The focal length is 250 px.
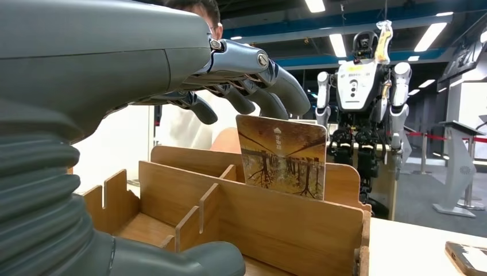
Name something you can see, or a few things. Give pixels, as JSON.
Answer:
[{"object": "box", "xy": [288, 230]}, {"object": "picture-printed key card", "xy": [281, 156]}]

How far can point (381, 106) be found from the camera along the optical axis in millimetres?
1832

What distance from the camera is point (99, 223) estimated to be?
0.205 meters
